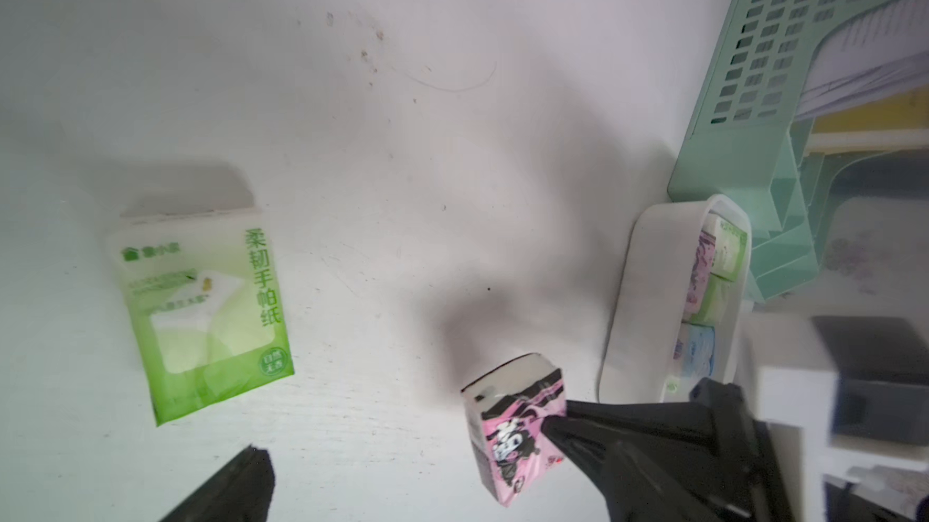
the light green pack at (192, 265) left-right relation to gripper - left
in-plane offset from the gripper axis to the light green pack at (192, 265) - left 9.5 centimeters and up 2.6 centimeters
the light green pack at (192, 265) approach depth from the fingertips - 5.8 centimeters
